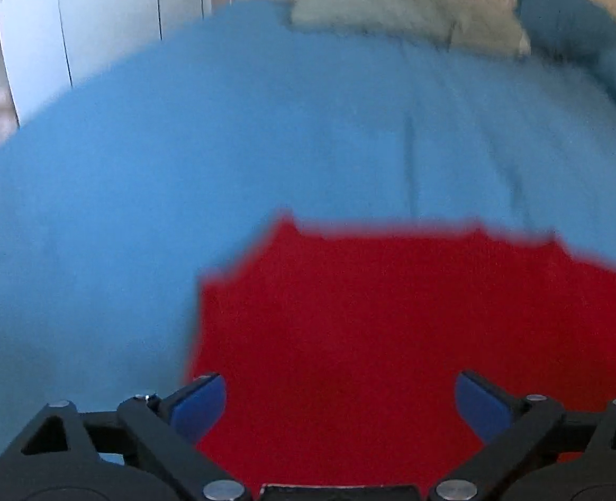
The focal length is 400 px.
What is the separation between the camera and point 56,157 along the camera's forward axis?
38.0 centimetres

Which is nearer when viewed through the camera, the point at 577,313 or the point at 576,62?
the point at 577,313

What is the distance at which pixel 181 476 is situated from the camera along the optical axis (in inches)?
2.44

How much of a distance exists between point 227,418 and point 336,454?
0.192ft

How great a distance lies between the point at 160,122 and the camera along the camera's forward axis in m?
0.437

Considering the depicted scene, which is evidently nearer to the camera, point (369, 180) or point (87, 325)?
point (87, 325)

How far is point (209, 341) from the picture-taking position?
0.728ft

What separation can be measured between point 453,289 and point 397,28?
868 mm

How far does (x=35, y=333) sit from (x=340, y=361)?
20.7 cm

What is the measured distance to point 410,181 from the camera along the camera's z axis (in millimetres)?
357

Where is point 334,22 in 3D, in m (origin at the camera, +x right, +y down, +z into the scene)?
(0.055, -0.586, 0.888)

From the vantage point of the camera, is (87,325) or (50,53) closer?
(87,325)

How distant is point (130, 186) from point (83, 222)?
2.29 inches

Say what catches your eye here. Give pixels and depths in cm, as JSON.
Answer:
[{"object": "red garment", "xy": [451, 333], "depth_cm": 22.7}, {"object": "blue bedspread", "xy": [292, 132], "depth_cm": 42.1}]

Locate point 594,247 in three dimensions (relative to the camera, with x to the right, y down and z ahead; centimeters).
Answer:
(26.7, -1.0, 29.9)

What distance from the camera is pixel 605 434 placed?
0.208ft

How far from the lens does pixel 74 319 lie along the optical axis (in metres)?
0.230

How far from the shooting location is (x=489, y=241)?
29.2 centimetres
